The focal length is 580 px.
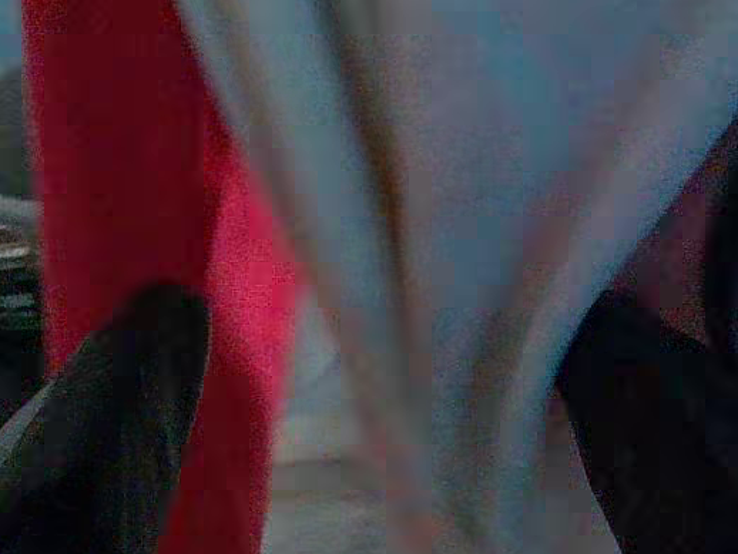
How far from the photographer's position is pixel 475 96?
7.4 cm

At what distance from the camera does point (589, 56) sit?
7.3 cm

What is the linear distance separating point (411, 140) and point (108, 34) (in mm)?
58

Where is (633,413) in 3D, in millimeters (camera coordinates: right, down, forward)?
(33, 17, 73)

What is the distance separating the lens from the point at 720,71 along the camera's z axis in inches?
2.70

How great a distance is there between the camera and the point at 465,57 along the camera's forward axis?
0.239ft

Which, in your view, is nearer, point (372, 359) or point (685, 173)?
point (685, 173)

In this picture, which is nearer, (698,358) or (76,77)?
(698,358)

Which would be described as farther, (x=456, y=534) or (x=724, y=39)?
(x=456, y=534)

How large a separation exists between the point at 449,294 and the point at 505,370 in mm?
15

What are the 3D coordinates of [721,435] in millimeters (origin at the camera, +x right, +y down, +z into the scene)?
(37, 17, 62)

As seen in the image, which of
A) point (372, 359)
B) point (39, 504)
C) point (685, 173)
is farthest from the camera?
point (372, 359)

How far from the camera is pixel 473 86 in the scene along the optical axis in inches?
2.91

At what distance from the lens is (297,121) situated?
3.20 inches

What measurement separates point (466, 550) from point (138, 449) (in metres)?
0.066

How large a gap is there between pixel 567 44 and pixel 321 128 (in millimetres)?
33

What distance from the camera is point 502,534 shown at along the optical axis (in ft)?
0.331

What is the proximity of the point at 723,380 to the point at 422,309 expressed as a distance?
39mm

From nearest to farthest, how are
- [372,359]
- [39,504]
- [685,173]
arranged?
[39,504]
[685,173]
[372,359]

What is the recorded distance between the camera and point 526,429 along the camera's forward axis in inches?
3.50

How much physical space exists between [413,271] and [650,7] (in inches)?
1.72

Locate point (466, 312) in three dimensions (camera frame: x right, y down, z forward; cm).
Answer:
(1.4, 0.5, 8.6)

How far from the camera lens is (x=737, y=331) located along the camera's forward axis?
79 millimetres
